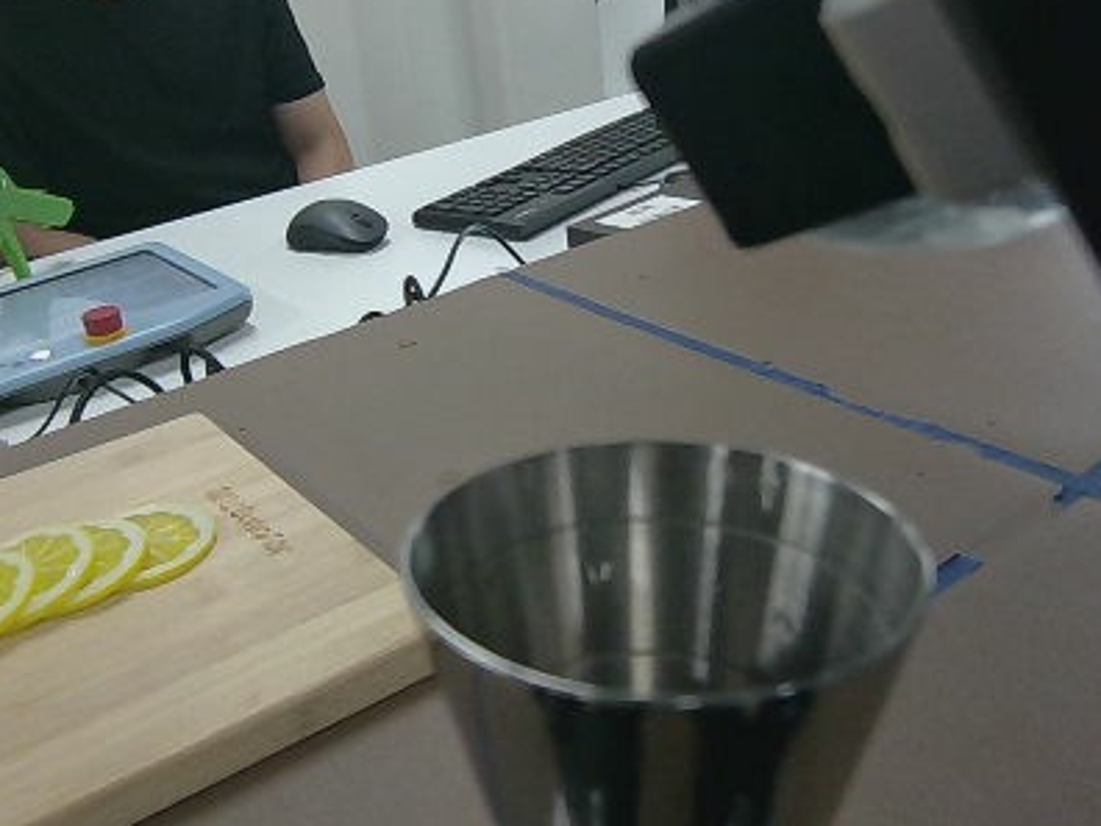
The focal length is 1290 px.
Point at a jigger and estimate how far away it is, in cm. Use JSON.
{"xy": [671, 627], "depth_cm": 14.2}
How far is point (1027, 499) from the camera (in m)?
0.507
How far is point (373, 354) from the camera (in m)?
0.713
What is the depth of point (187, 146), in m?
1.649
